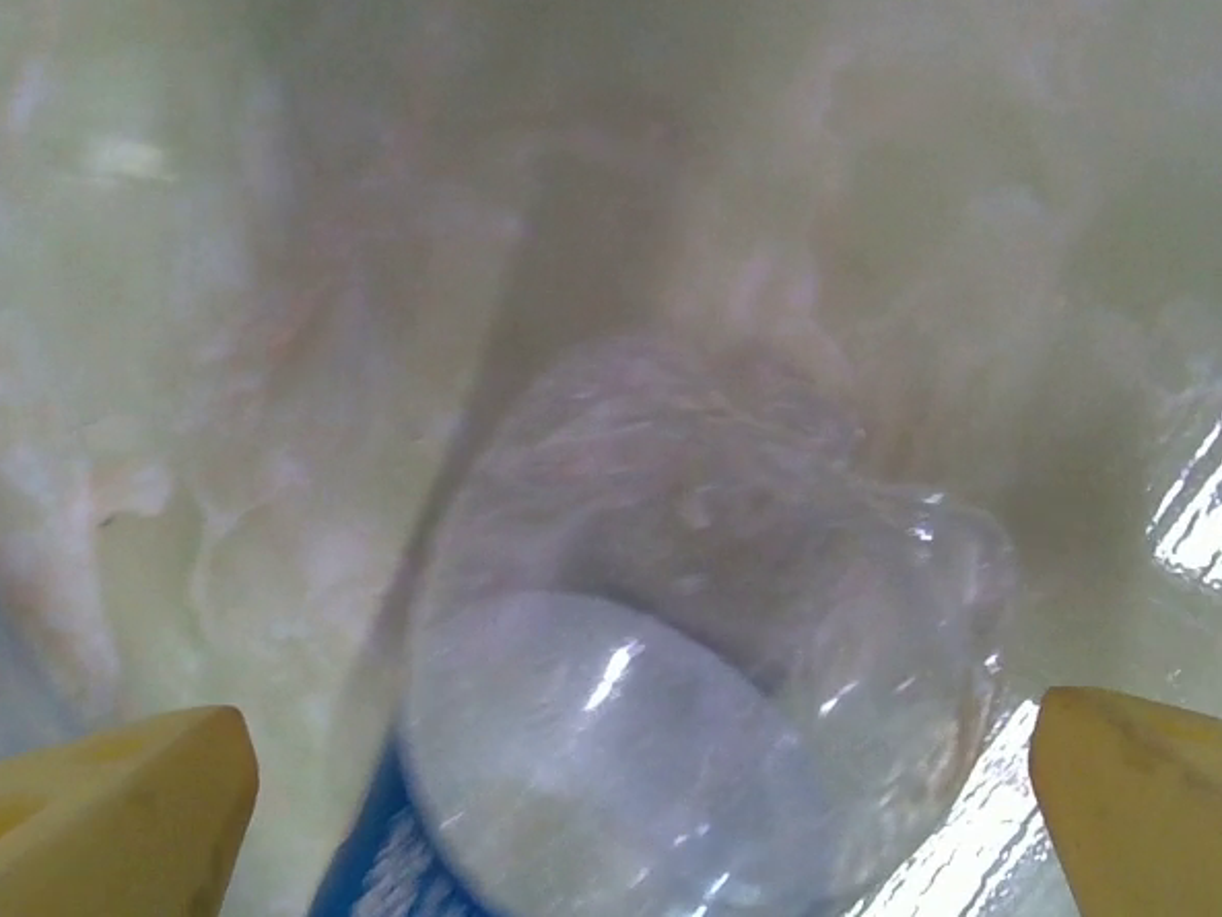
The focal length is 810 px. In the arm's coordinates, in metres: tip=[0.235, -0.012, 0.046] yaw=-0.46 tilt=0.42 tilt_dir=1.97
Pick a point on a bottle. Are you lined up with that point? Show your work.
Bottle: pixel (699, 660)
Where the gripper would land: (712, 619)
Offset right in the image ≈ -0.001 m
Offset up in the image ≈ -0.007 m
Image right, in the arm's axes = (cos(yaw), sin(yaw)) = (cos(-0.46), sin(-0.46)) = (0.896, -0.444)
Image up, in the arm's axes = (-sin(yaw), cos(yaw)) = (0.444, 0.896)
Move = offset right × image right + offset up × image up = -0.001 × (0.896, -0.444) + (-0.007) × (0.444, 0.896) = (-0.004, -0.006) m
New position = tip + move = (0.235, -0.012) + (-0.004, -0.006) = (0.231, -0.018) m
Distance to move = √((-0.004)² + (-0.006)²) = 0.007 m
Lined up (within 0.02 m)? 0.007 < 0.02, so yes
